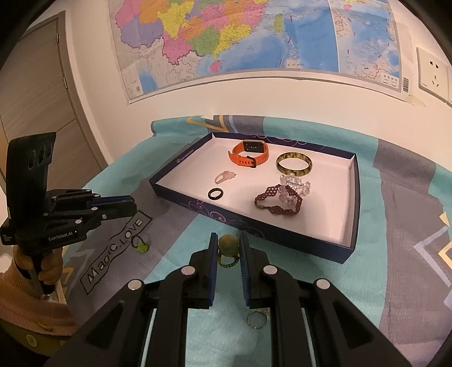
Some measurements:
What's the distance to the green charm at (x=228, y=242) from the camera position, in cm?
Along the camera's viewing axis, the green charm at (x=228, y=242) is 12.0 cm out.

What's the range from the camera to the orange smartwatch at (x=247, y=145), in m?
From the lens, the orange smartwatch at (x=247, y=145) is about 0.321 m away.

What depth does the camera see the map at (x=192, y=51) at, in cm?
Along the camera's viewing axis, the map at (x=192, y=51) is 32.7 cm out.

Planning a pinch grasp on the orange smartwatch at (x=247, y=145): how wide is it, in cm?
Measured across, the orange smartwatch at (x=247, y=145) comes to 7.2 cm.

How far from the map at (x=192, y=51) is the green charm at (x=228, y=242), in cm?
Straight-line distance, the green charm at (x=228, y=242) to the map at (x=192, y=51): 46.5 cm.

